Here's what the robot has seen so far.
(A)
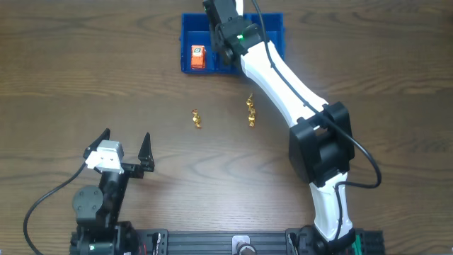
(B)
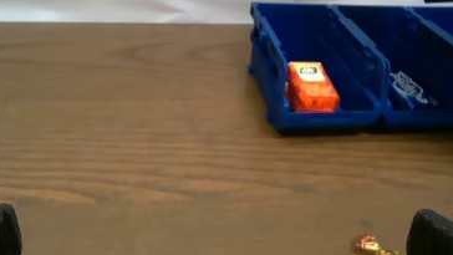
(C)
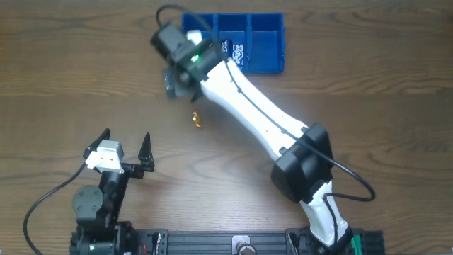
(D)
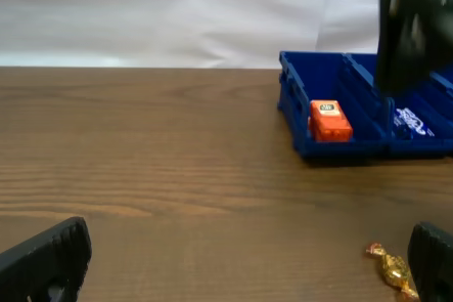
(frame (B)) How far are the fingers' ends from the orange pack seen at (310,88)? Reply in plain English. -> I'd put it at 31.7 cm.
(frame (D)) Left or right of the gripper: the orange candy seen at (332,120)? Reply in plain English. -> Right, that's it.
